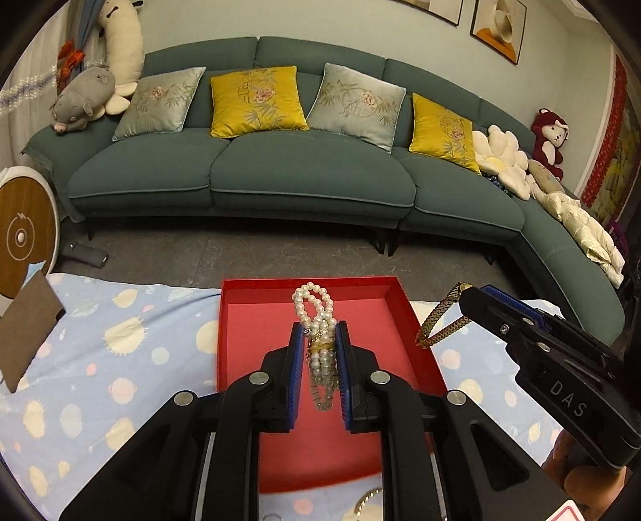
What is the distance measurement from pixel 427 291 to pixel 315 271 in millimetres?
470

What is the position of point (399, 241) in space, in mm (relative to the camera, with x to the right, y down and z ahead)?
(336, -123, 1041)

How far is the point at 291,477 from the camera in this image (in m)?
0.182

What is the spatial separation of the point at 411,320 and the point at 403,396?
259 mm

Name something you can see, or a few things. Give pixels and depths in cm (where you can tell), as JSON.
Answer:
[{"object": "pearl bracelet", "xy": [319, 345]}, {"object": "red box", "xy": [257, 321], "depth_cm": 31.0}]

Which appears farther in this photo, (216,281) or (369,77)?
(369,77)

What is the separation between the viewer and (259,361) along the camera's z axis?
0.891 feet

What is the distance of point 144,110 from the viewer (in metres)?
0.738

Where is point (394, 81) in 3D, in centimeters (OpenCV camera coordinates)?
(40.1, -103.7, 104.1)

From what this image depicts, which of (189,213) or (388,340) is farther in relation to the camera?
(189,213)

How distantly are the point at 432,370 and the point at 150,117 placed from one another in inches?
51.14

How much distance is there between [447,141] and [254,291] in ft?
3.895

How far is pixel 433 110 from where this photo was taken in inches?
39.73

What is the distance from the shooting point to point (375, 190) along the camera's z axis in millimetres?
783

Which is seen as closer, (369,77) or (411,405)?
(411,405)

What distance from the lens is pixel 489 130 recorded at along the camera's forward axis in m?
1.129

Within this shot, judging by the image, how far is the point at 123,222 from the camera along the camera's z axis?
0.947 meters

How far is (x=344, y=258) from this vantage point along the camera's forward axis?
3.346 feet
